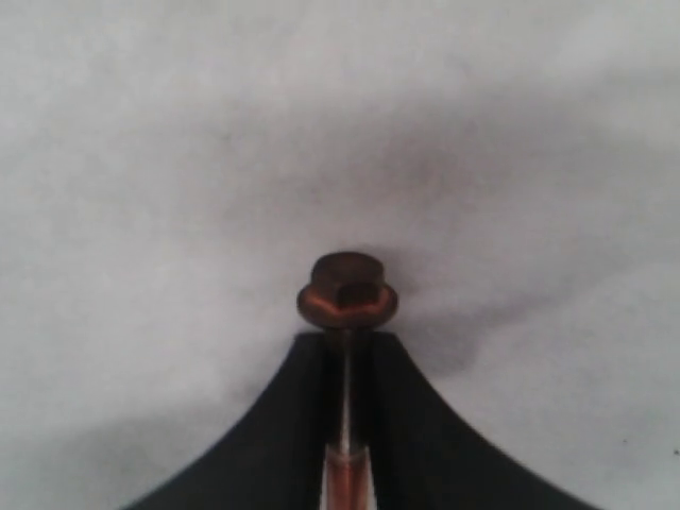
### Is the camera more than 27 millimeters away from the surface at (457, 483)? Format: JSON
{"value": true}

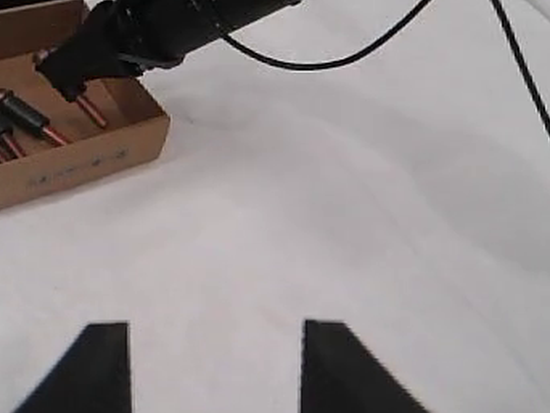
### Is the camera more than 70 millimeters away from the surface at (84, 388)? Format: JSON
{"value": true}

